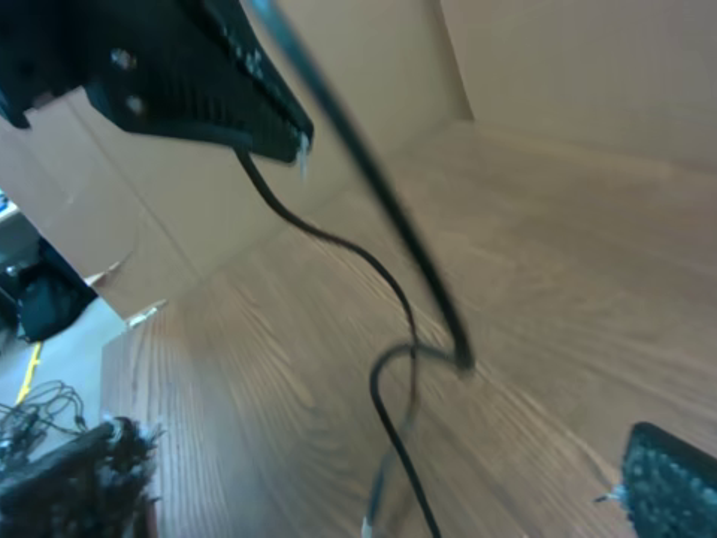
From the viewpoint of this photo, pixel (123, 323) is 0.942 metres away.
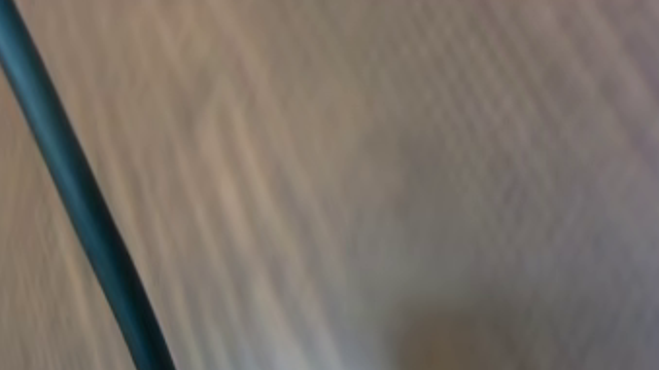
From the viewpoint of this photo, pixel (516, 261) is 0.161 metres away.
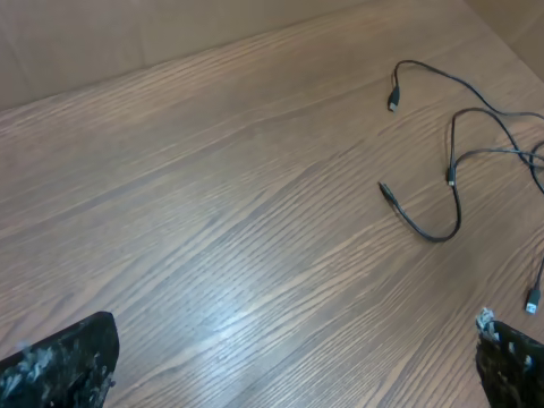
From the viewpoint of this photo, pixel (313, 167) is 0.548 metres away.
